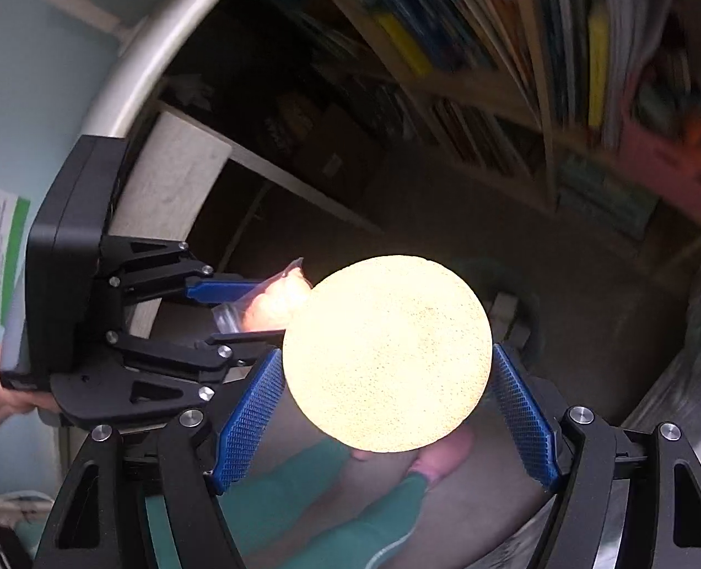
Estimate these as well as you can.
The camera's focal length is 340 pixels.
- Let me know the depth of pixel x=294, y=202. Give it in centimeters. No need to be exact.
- 114 centimeters
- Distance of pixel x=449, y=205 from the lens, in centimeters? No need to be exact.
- 85 centimeters
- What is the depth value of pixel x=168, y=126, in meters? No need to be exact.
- 0.35 meters
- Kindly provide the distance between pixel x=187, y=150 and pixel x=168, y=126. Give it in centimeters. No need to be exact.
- 4 centimeters
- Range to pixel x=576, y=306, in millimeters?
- 648 millimeters
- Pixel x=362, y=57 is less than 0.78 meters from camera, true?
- yes
